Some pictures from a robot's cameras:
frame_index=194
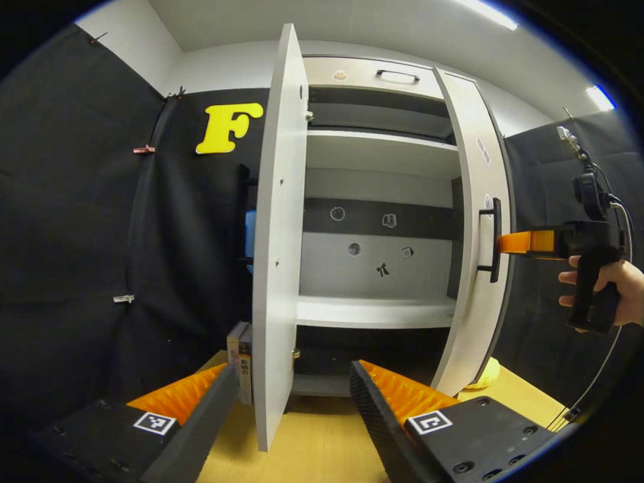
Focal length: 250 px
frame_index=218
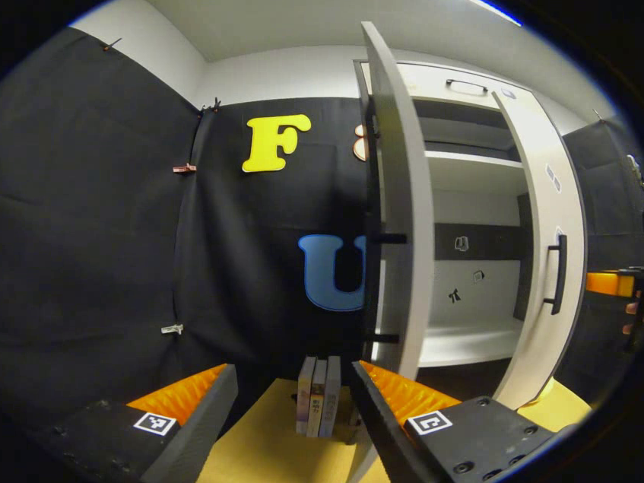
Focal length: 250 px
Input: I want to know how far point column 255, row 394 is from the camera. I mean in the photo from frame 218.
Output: Somewhere near 86.3 centimeters.
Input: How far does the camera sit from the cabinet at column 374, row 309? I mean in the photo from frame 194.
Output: Estimated at 56.3 centimeters.
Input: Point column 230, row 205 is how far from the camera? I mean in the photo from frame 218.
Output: 92.6 centimeters from the camera.
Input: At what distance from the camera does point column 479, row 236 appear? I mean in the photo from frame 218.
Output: 65.3 centimeters or so.
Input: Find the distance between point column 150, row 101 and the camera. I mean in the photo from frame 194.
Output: 77.5 centimeters from the camera.
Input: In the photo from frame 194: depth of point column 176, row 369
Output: Its depth is about 78.5 centimeters.
